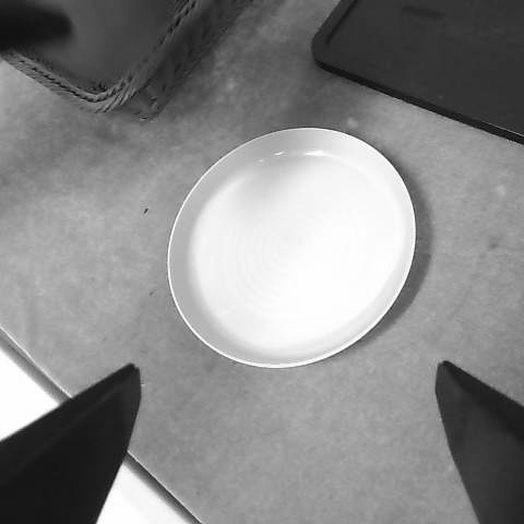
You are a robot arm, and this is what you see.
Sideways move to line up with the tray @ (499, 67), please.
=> 16 cm to the right.
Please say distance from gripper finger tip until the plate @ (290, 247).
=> 25 cm.
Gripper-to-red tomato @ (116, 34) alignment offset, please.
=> 8 cm to the left and 9 cm up.
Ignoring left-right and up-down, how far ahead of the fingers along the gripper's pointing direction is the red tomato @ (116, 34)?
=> 16 cm.
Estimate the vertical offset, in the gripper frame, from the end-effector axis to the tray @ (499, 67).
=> 7 cm up.
